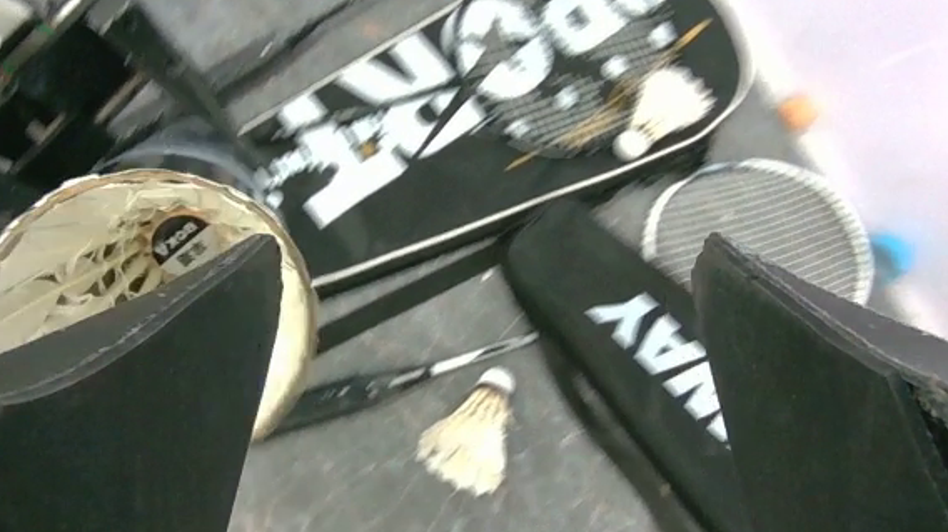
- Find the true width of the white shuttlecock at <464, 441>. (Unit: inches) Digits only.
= 1.9
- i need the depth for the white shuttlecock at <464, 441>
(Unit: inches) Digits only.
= 19.5
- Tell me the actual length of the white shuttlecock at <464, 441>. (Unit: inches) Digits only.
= 2.8
